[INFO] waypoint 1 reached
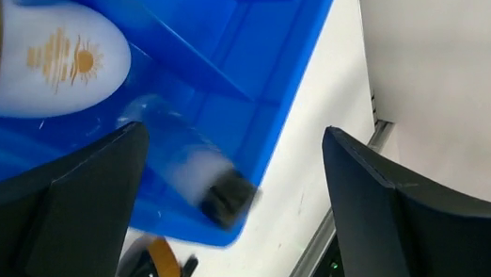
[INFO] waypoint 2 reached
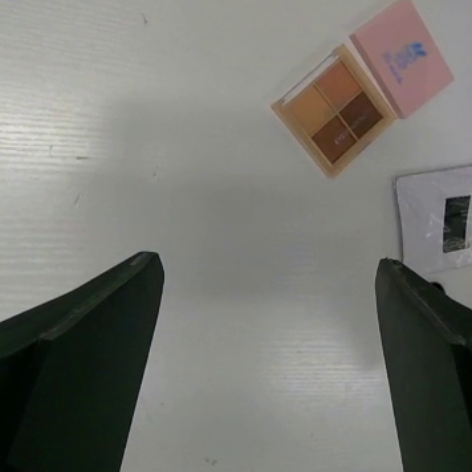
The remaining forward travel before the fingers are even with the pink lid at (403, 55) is 0.248 m.
